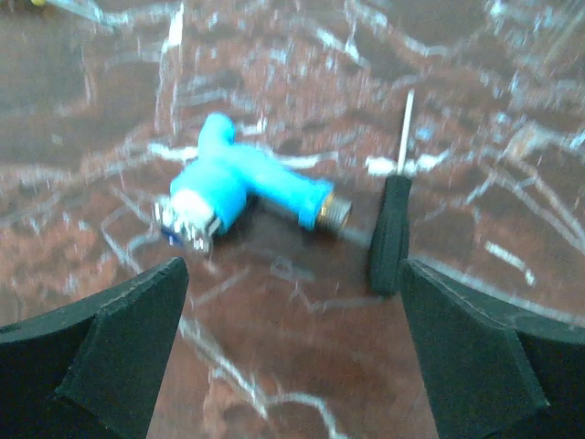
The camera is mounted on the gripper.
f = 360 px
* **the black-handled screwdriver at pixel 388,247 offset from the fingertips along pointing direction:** 0.03 metres
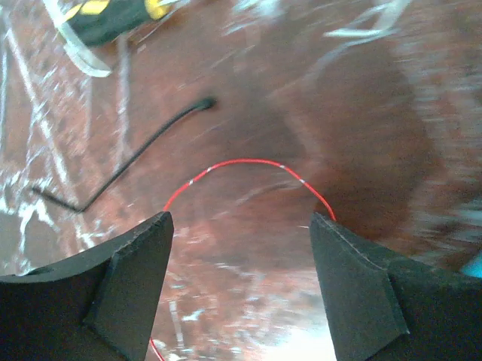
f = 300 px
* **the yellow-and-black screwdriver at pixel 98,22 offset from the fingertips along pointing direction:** 0.12 metres
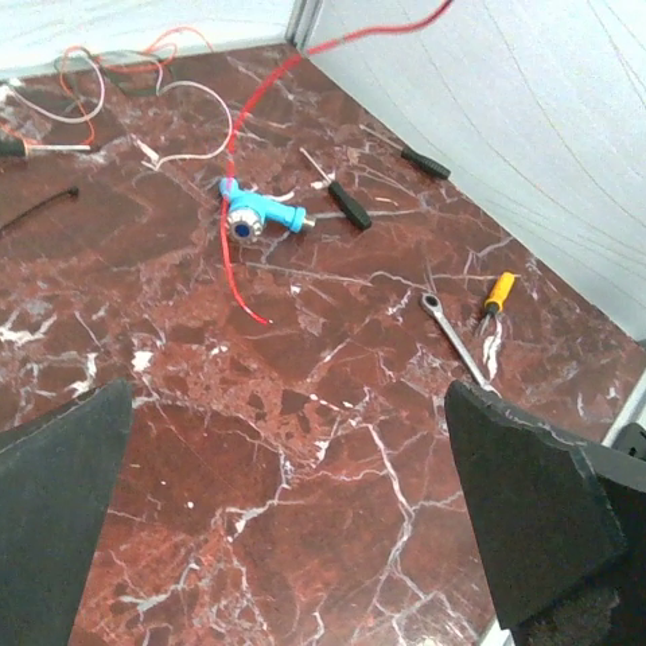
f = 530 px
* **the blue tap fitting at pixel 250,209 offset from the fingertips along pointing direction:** 0.34 metres
